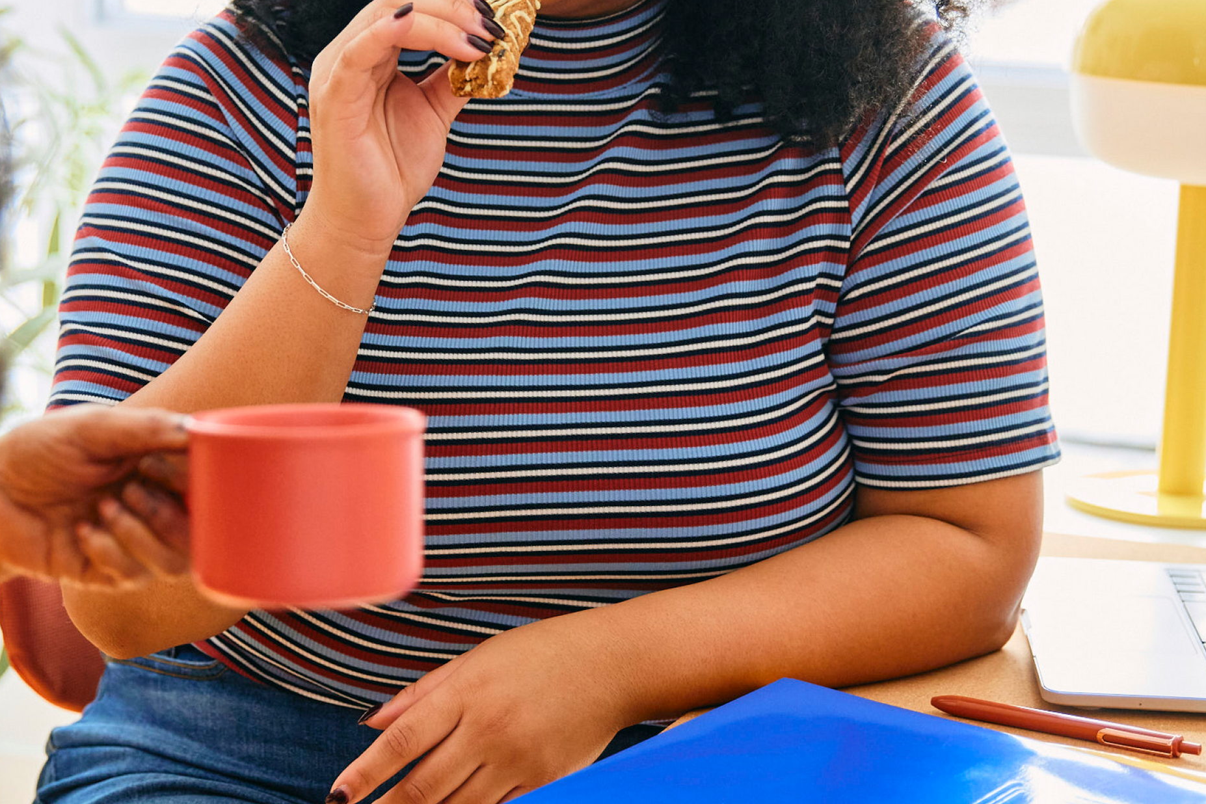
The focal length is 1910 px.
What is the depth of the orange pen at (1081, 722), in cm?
115.0
